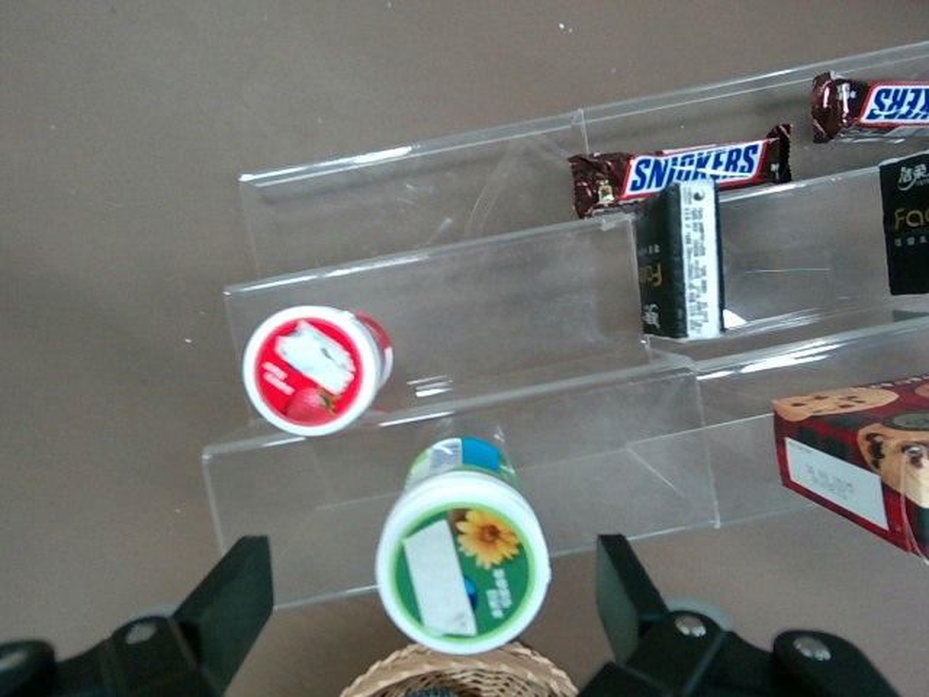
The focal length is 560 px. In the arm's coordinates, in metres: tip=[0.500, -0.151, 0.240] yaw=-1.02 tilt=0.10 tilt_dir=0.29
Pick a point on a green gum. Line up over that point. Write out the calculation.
Green gum: pixel (465, 552)
Where the gripper would land: (438, 521)
Offset right in the image ≈ 0.008 m
Offset up in the image ≈ -0.010 m
Image right, in the arm's axes = (cos(yaw), sin(yaw)) = (cos(-1.02), sin(-1.02)) = (0.523, -0.852)
Image up, in the arm's axes = (-sin(yaw), cos(yaw)) = (0.852, 0.523)
Move = offset right × image right + offset up × image up = 0.008 × (0.523, -0.852) + (-0.010) × (0.852, 0.523) = (-0.004, -0.012) m
New position = tip + move = (0.500, -0.151) + (-0.004, -0.012) = (0.496, -0.163) m
Distance to move = √((-0.004)² + (-0.012)²) = 0.013 m
Lined up to begin with (within 0.02 m)? 0.013 < 0.02, so yes
